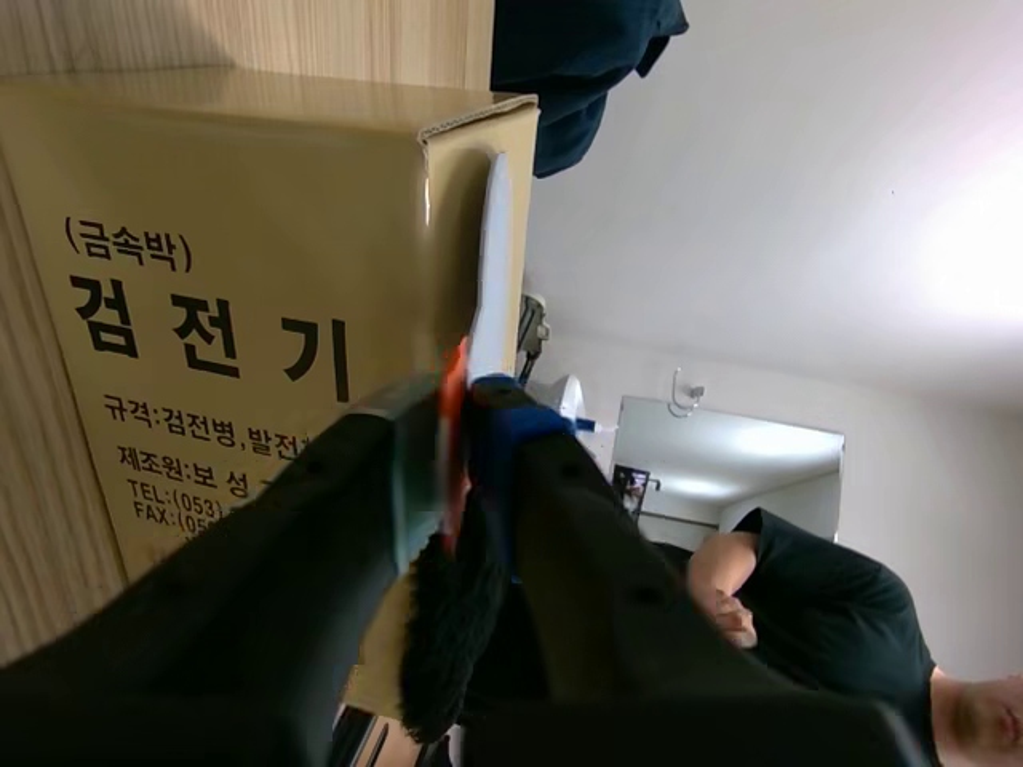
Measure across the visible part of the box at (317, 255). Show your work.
Physical span ≈ 13.5 cm
Edge pixels: (58, 333), (527, 193)
Apparent span = sqrt((527 - 58)^2 + (333 - 193)^2) = 489 px
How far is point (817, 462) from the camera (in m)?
2.509
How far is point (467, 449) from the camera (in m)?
0.119
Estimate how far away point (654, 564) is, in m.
0.069
